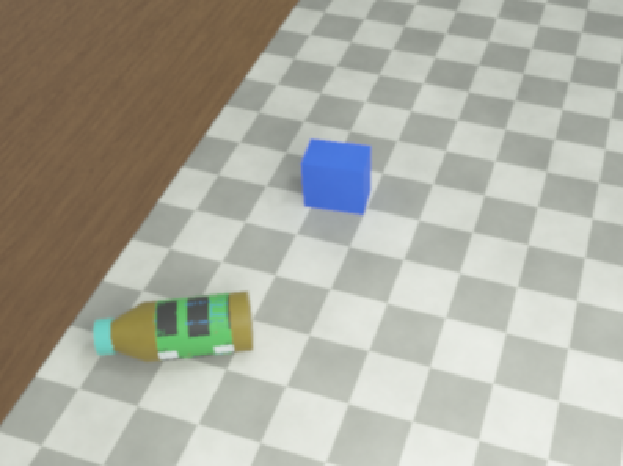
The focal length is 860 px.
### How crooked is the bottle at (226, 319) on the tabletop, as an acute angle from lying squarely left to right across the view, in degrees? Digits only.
5

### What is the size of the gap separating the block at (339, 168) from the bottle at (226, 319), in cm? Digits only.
14.1

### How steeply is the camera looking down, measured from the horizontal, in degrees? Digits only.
47

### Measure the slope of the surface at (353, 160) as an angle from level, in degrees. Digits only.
0

